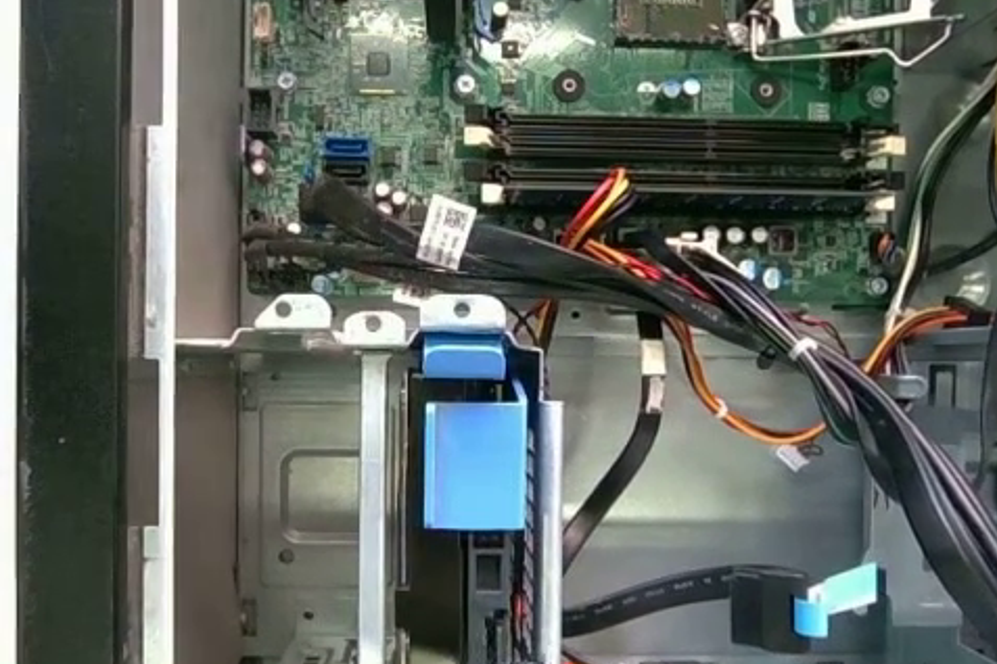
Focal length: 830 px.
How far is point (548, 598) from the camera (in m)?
0.180
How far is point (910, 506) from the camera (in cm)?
21.7
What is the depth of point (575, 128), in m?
0.303
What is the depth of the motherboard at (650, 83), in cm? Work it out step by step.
Physical span: about 24.3 cm
Opposite edges: (249, 83), (893, 83)
Span in pixels = 893 - 249 = 644 px
Distance from the camera = focal length * physical span / span in pixels = 830 * 24.3 / 644 = 31.3 cm
